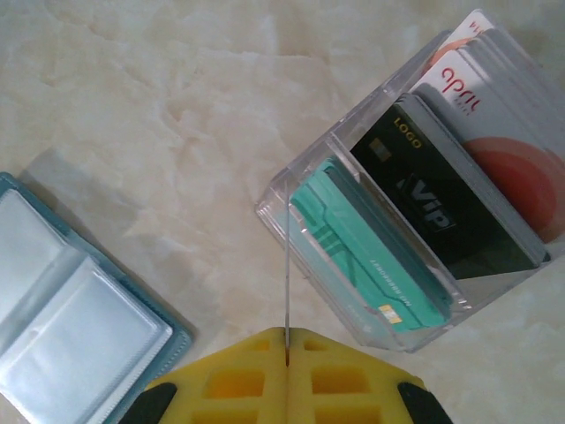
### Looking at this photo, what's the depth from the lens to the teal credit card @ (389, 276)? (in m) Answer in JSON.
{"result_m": 0.159}

